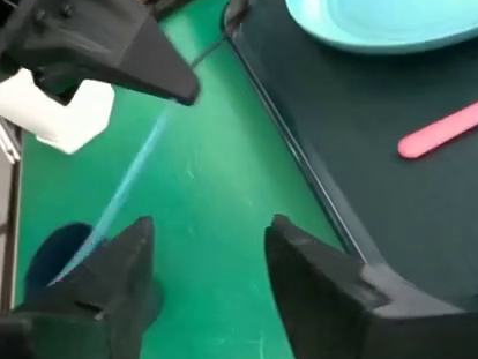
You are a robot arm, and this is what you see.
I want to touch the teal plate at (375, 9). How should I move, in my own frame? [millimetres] right 186, then up 79, then forward 321
